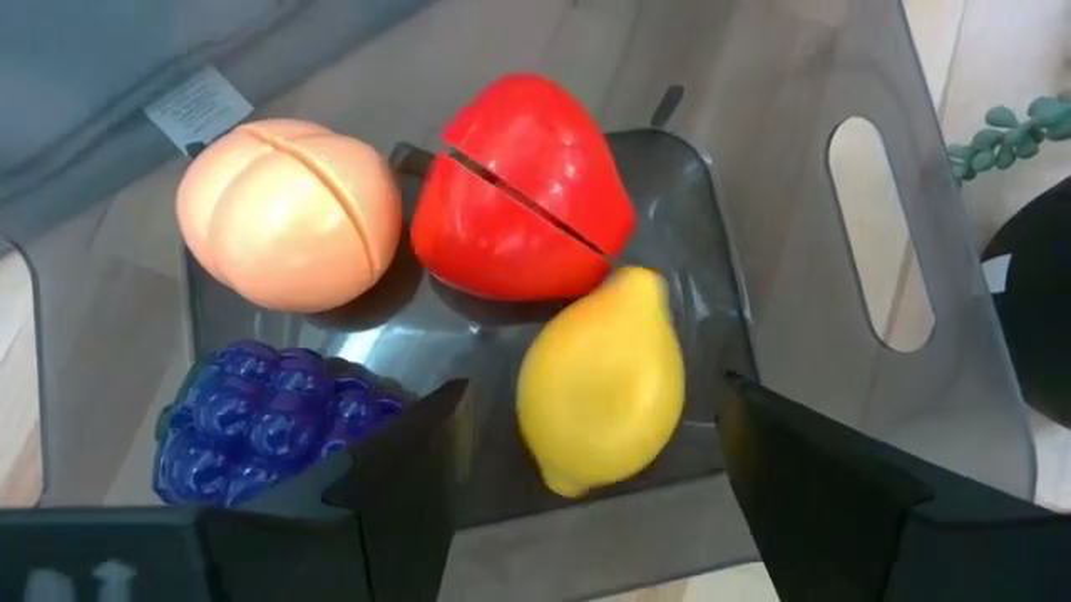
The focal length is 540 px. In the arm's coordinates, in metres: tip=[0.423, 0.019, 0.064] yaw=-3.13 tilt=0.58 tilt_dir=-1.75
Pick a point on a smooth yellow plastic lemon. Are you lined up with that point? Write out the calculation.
Smooth yellow plastic lemon: pixel (599, 383)
Spot straight below the gripper: (572, 405)
Error right in the image ~ 0.006 m
Error up in the image ~ 0.005 m
Image right, in the arm's axes = (cos(yaw), sin(yaw)) = (cos(-3.13), sin(-3.13)) = (-1.000, -0.012)
Image up, in the arm's axes = (-sin(yaw), cos(yaw)) = (0.012, -1.000)
Move = error right * image right + error up * image up = 0.006 * (-1.000, -0.012) + 0.005 * (0.012, -1.000) = (-0.006, -0.005) m
New position = tip + move = (0.423, 0.019) + (-0.006, -0.005) = (0.417, 0.014) m
Distance to move = sqrt((-0.006)**2 + (-0.005)**2) = 0.008 m
Lined up (within 0.02 m)? 0.008 < 0.02, so yes
